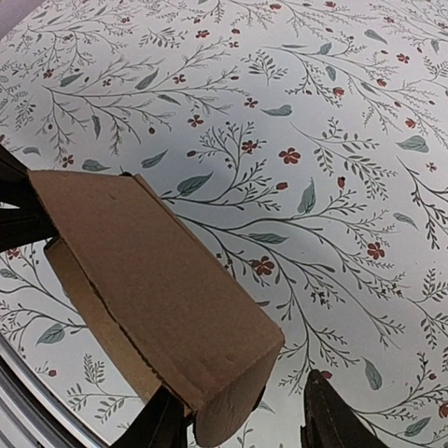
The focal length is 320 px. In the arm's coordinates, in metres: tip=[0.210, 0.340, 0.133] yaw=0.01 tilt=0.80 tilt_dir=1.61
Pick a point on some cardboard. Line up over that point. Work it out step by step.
Cardboard: at (176, 324)
Spot straight below the gripper: (243, 386)
Gap right in the image ~ -0.019 m
Gap up in the image ~ 0.020 m
Image right, in the arm's axes = (cos(yaw), sin(yaw)) = (cos(0.01), sin(0.01)) = (1.000, 0.010)
Image up, in the arm's axes = (-sin(yaw), cos(yaw)) = (-0.010, 1.000)
Move = gap right * image right + gap up * image up = -0.019 * (1.000, 0.010) + 0.020 * (-0.010, 1.000) = (-0.019, 0.020) m
New position = tip + move = (0.210, 0.340) + (-0.019, 0.020) = (0.191, 0.360) m
Length of the move = sqrt((-0.019)**2 + 0.020**2) = 0.028 m
Lined up before the move (within 0.02 m)? 0.028 >= 0.02, so no
